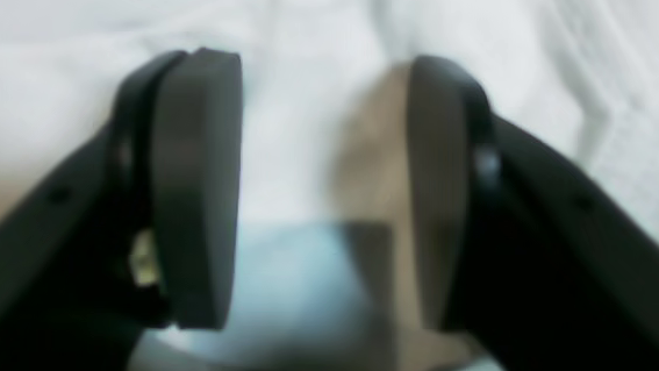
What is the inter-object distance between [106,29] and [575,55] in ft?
0.286

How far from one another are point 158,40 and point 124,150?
0.033m

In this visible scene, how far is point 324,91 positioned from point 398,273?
0.035 meters

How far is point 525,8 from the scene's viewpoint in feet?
0.392

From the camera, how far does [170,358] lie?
116 mm

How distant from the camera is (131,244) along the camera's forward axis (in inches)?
3.53

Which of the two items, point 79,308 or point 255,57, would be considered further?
point 255,57

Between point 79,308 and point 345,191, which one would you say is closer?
point 79,308

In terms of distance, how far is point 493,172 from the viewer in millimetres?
85

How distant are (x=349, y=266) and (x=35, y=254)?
5.7 cm

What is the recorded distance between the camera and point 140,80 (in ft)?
0.305

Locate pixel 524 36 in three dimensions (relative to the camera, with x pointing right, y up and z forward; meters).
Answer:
(0.036, 0.028, 0.117)

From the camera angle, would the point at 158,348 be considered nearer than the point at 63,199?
No

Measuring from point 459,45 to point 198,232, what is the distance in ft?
0.186

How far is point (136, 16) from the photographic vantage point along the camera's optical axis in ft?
0.371

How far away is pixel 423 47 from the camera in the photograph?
0.111 meters

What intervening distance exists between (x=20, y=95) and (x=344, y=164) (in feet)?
0.188

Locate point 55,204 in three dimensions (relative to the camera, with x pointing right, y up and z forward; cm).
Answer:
(-3.5, -0.2, 8.1)

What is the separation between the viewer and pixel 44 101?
0.356 feet

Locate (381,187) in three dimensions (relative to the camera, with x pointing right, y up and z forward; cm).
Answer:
(0.9, 0.0, 11.4)

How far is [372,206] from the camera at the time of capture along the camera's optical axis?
114 mm
